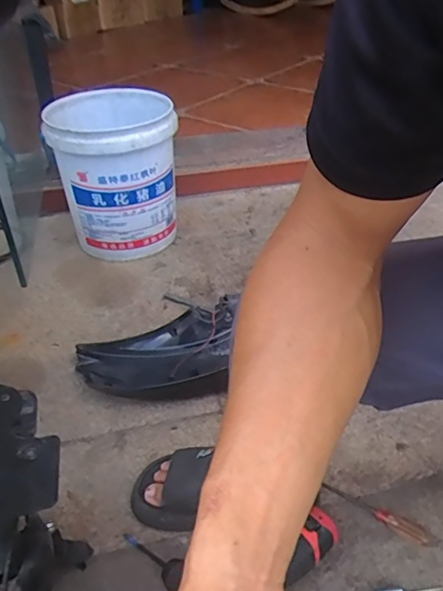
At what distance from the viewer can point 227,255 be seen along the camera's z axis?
4.111ft

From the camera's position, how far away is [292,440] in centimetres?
28.2

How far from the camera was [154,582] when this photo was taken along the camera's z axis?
66.8cm

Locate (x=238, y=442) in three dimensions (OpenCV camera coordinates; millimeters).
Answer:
(9, 80, 281)

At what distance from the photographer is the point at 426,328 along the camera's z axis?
398 mm

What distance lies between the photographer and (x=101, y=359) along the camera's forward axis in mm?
965

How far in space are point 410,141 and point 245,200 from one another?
1.240 m

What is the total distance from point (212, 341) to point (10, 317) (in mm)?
437

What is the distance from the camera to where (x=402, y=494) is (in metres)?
0.750

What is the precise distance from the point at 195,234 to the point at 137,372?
0.473 m

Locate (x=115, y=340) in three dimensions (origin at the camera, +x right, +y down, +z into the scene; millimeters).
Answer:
(-204, 86, 997)

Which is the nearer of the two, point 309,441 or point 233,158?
point 309,441

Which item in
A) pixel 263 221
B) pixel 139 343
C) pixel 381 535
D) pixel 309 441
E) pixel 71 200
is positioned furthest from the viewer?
pixel 263 221

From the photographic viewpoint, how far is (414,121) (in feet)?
0.785

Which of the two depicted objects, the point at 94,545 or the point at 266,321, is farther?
the point at 94,545

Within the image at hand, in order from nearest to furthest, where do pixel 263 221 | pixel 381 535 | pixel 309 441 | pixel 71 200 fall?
pixel 309 441 < pixel 381 535 < pixel 71 200 < pixel 263 221

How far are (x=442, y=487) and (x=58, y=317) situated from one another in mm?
770

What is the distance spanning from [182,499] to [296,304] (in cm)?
49.6

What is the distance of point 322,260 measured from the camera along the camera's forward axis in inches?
12.30

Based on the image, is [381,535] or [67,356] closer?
[381,535]

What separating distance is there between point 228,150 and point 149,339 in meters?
0.766

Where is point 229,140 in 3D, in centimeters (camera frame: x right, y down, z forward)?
(2.4, -47.4, 156.3)

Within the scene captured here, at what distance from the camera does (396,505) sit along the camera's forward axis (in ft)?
2.407
